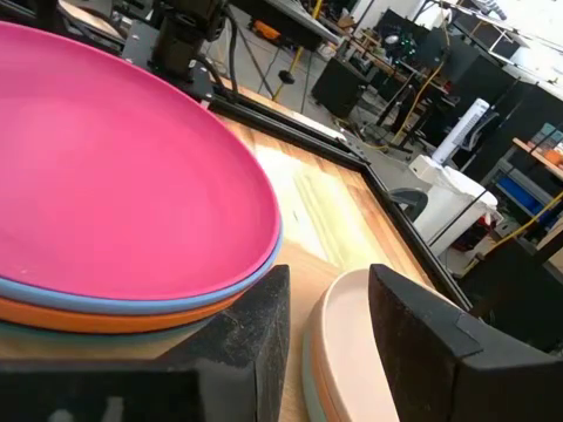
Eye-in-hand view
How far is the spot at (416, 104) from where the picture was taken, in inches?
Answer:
153.8 inches.
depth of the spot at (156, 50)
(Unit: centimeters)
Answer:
50.3 centimeters.
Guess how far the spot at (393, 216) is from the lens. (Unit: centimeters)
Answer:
58.2 centimeters.
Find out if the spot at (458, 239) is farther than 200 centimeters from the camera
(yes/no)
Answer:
Yes.
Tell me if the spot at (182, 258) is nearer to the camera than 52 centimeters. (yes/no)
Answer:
Yes.
